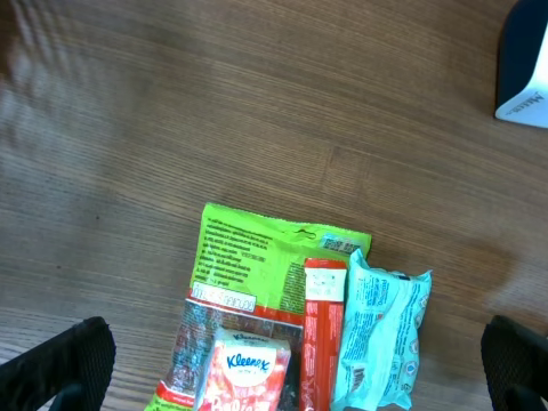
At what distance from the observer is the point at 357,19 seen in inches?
13.50

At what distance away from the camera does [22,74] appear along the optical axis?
0.965ft

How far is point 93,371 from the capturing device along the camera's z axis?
0.294ft

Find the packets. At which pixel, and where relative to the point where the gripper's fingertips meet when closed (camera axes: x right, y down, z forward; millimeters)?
(275, 308), offset (-4, 45, 188)

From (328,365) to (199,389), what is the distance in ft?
0.31

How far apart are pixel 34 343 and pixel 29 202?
0.10 metres

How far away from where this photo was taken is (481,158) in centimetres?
35.0

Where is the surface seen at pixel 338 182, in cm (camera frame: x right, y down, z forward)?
(5.8, -2.1, 32.5)

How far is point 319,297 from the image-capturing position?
11.13 inches

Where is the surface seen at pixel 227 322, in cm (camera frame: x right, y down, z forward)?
(-3.3, 8.6, 27.4)

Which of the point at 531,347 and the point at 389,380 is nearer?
the point at 531,347

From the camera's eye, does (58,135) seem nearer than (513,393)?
No

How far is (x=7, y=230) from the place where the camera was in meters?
0.28

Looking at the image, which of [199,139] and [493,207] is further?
[493,207]

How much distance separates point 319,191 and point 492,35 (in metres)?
0.25

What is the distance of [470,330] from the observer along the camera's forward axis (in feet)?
1.09

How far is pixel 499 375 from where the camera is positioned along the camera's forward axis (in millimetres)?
84

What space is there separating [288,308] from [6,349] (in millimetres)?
204
